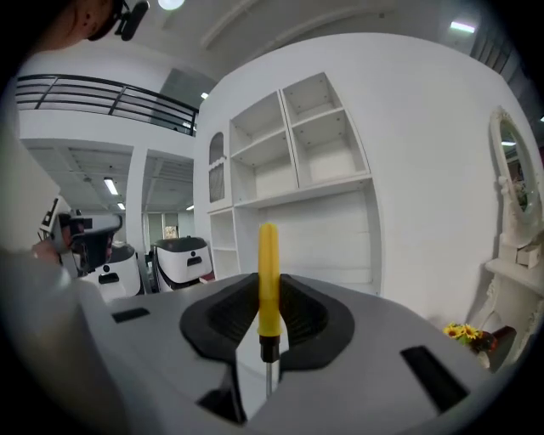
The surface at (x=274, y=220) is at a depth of 92.2 centimeters.
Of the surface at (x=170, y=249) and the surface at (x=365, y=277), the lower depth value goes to the surface at (x=365, y=277).
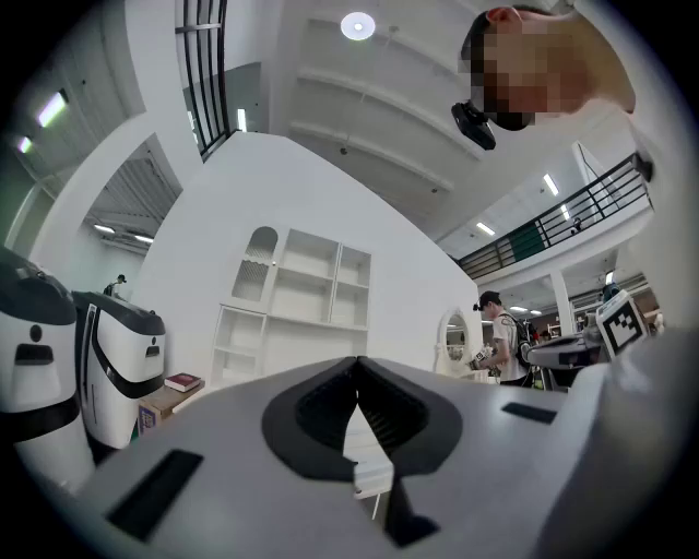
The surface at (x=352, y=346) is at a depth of 131.7 centimeters.
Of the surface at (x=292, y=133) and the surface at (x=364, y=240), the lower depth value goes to the surface at (x=364, y=240).
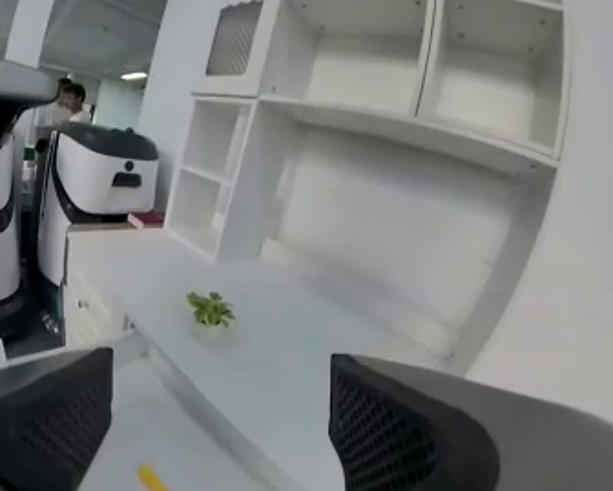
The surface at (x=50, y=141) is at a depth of 89.0 centimeters.
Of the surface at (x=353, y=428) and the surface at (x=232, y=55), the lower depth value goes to the surface at (x=353, y=428).
